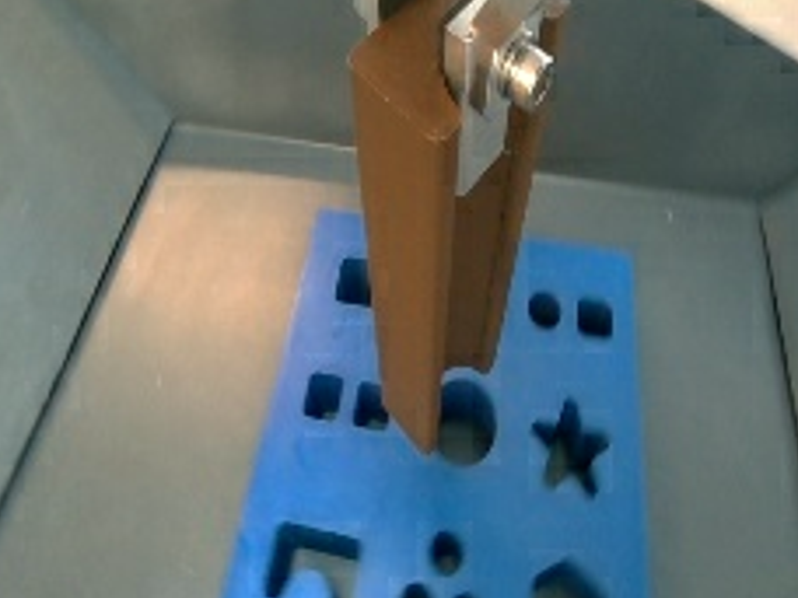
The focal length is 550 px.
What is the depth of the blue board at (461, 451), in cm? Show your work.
Real size: about 22.7 cm
Edge pixels: (260, 451), (638, 451)
Apparent size = 638 - 260 = 378 px
Depth = focal length * real size / apparent size = 550 * 22.7 / 378 = 33.0 cm
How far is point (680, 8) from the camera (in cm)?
38.8
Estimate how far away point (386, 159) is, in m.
0.127
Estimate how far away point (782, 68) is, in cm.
39.0
